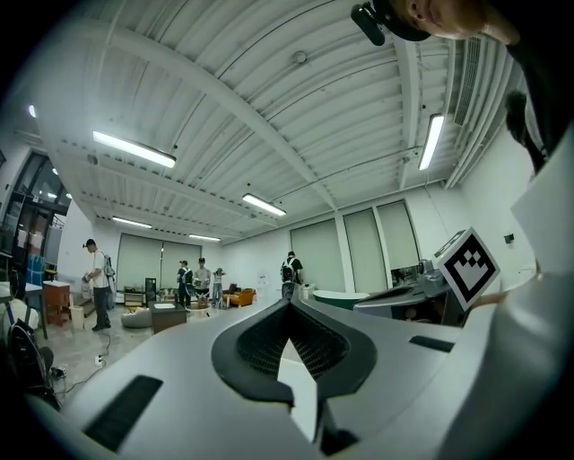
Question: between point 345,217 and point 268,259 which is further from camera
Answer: When point 345,217 and point 268,259 are compared by camera distance, the farther is point 268,259.

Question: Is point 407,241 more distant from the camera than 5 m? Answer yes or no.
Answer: no

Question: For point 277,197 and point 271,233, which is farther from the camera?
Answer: Of the two, point 277,197 and point 271,233, the farther is point 271,233.

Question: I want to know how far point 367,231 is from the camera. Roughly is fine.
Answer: Measured from the camera, point 367,231 is 3.2 m away.

